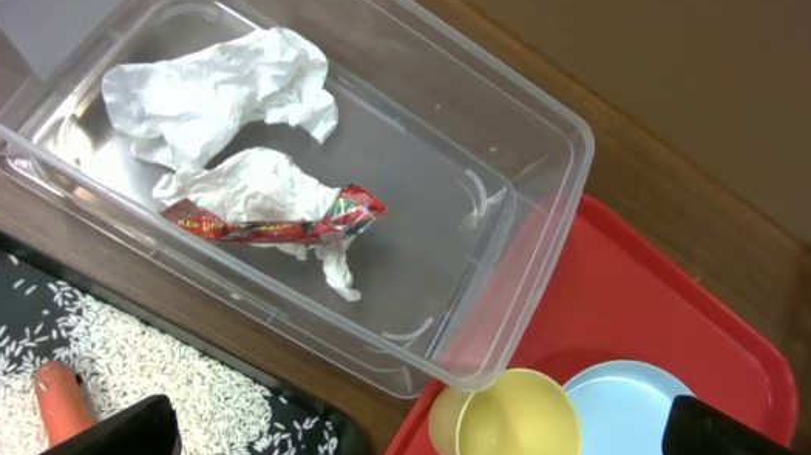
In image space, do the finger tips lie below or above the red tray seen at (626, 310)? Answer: In the image, the finger tips are below the red tray seen at (626, 310).
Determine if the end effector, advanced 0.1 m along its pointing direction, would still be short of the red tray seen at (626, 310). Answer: Yes.
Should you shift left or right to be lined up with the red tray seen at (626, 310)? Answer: Going by the photo, right.
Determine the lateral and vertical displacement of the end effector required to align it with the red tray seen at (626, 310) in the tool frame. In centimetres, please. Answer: Move the gripper 16.7 cm right and 16.0 cm down.
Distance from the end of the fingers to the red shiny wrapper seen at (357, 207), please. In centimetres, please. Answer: It's 22.0 cm.
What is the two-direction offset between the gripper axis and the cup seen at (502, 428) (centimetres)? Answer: To line the gripper up with the cup seen at (502, 428) in its own frame, it should move 5.4 cm right and 19.7 cm down.
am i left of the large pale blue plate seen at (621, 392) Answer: Yes.
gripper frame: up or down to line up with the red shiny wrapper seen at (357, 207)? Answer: It's down.
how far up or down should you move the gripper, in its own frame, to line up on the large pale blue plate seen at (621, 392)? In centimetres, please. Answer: Move 20.5 cm down.
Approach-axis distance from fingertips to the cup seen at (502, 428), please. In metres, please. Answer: Still 0.187 m.
